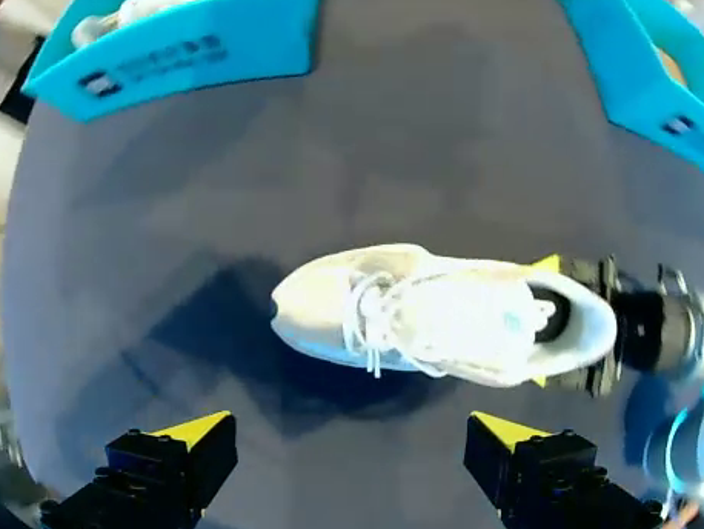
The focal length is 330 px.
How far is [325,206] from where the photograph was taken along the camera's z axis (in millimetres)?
318

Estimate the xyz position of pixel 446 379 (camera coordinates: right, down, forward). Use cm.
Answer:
(9.5, 11.3, 30.2)

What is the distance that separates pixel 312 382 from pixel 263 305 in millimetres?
91

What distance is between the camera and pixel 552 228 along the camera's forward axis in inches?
12.24

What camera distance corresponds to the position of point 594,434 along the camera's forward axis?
0.945 ft

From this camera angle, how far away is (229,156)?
32.5 centimetres

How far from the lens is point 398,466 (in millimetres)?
295

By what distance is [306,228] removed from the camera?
0.317 m

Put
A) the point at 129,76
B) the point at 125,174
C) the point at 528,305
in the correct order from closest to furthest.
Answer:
the point at 528,305
the point at 129,76
the point at 125,174

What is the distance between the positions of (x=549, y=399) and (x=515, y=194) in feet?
0.761

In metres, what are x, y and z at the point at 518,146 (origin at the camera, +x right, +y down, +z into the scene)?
(0.188, -0.138, 0.319)

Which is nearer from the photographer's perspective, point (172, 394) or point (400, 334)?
point (400, 334)

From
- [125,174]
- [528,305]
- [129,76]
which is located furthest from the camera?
[125,174]

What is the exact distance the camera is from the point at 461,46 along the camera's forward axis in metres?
0.331

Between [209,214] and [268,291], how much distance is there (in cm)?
10.6

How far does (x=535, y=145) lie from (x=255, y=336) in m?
0.376

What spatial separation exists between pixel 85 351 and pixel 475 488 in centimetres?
52.3

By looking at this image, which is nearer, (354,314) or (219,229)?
(354,314)

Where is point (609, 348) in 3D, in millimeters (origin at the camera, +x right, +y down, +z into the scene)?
(201, 60, 188)

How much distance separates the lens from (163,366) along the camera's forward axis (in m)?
0.310

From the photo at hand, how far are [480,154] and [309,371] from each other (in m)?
0.289

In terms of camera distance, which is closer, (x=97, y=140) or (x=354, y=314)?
(x=354, y=314)

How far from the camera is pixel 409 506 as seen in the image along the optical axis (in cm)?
29.0
